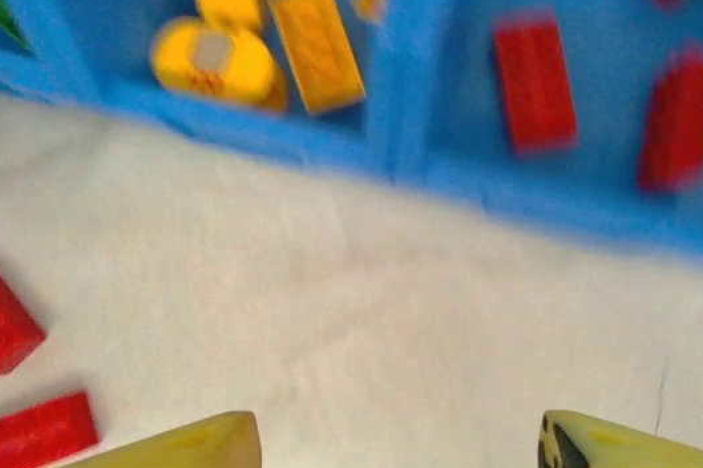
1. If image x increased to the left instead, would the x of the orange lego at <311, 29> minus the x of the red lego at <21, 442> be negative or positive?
negative
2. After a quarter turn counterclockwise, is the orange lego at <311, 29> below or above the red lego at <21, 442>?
above
